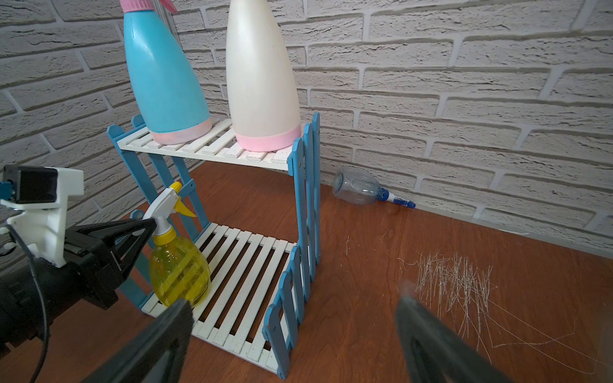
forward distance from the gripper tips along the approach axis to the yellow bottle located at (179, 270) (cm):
19.4
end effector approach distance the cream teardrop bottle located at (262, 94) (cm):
18.6
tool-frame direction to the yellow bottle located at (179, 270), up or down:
down
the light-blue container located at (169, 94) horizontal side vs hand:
left
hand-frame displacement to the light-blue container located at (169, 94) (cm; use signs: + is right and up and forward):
[-16.0, 6.5, 22.5]
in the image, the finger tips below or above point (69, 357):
above
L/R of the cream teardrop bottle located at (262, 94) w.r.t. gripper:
left
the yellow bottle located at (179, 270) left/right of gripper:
left
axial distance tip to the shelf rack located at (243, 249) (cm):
32.4
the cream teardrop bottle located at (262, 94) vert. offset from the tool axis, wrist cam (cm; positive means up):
6.8
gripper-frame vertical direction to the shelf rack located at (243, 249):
down
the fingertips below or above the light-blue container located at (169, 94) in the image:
below
